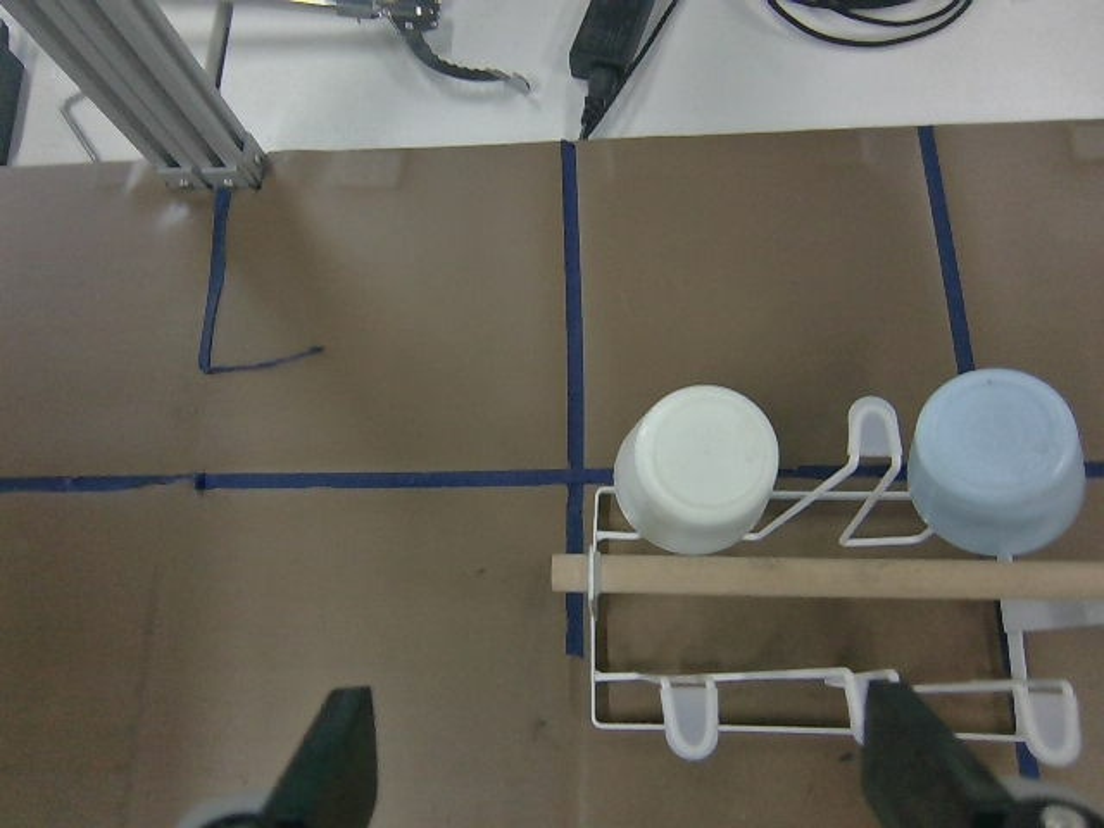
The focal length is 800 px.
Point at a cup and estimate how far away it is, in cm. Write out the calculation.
Position in the image: (696, 470)
Edge pixels: (638, 531), (760, 409)
Apparent size = √((760 − 638)² + (531 − 409)²) = 173 px
Physical size ≈ 8.2 cm
Distance from the camera = focal length × physical size ÷ apparent size = 800 × 8.2 ÷ 173 = 37.9 cm
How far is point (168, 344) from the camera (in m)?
0.51
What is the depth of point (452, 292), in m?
0.50
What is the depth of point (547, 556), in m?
0.46
